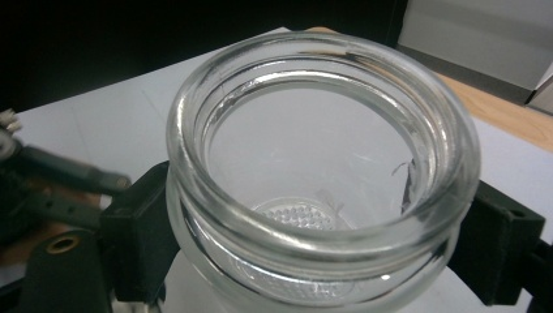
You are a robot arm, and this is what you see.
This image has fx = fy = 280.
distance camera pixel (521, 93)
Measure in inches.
56.8 inches
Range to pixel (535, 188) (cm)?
26.1 centimeters
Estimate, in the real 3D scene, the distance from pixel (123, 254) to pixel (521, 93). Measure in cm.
192.0 centimeters
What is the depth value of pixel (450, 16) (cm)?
152.0 centimeters
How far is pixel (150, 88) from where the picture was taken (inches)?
16.8 inches
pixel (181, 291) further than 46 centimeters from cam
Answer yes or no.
No
